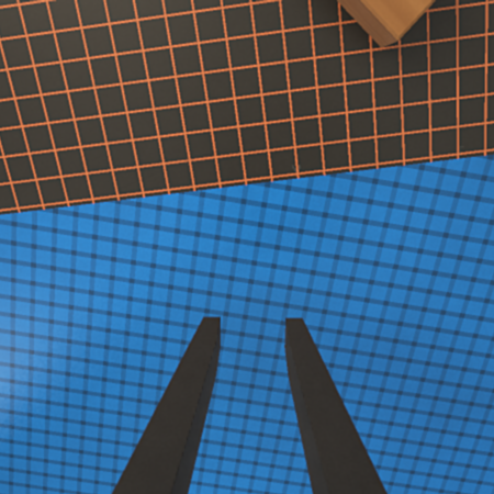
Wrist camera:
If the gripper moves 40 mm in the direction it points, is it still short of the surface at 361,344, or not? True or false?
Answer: True
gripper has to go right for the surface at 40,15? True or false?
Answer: False
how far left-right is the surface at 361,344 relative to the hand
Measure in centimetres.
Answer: Right: 4.7 cm
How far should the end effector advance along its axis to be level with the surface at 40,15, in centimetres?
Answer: 5.5 cm
